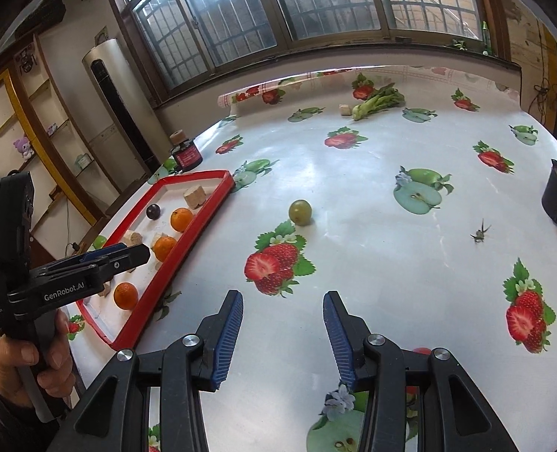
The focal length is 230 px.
From the viewpoint of this photo, pixel (x=428, y=276) is 169 mm away.
The direct distance between pixel (x=369, y=376) and pixel (x=428, y=276) works out to 150 mm.
Of pixel (x=369, y=376) and pixel (x=332, y=180), the more distant from the viewpoint is pixel (x=332, y=180).
Pixel (x=236, y=382) lies at roughly 157 mm from the camera.
